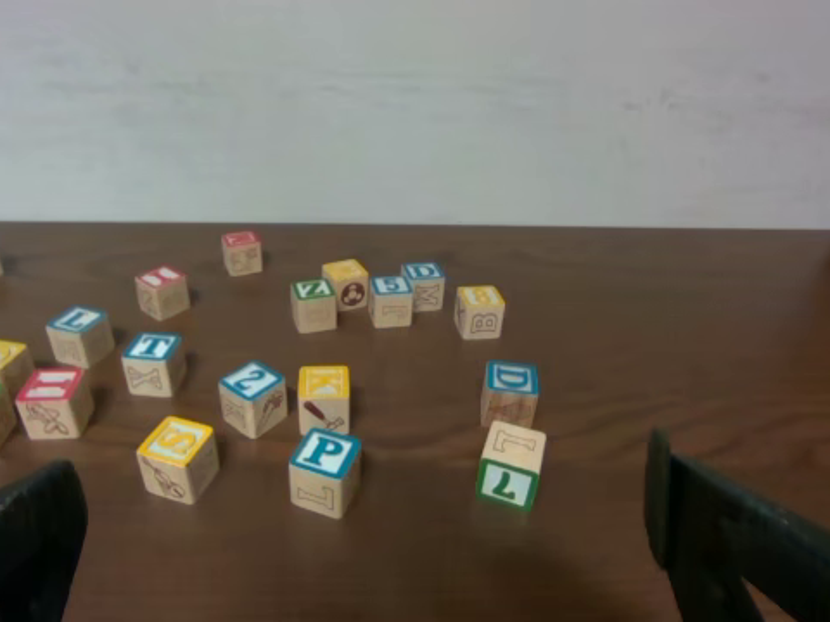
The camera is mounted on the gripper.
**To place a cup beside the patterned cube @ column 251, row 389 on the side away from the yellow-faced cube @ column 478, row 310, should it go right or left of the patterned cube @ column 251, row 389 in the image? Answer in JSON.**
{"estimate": "left"}

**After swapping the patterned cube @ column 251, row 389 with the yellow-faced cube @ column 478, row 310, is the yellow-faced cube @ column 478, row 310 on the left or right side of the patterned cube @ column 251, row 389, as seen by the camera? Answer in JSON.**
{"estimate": "left"}

